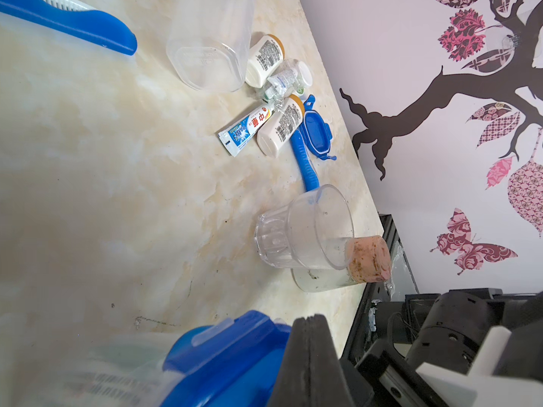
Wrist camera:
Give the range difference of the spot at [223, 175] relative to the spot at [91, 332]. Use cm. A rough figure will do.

Just about 10 cm.

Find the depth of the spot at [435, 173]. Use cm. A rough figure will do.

About 60 cm.

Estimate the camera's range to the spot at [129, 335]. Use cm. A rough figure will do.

It's 20 cm away.

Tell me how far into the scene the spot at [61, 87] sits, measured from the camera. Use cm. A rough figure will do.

It's about 19 cm away.

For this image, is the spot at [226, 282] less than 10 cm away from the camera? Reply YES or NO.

NO

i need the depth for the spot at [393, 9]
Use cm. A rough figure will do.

Approximately 51 cm.

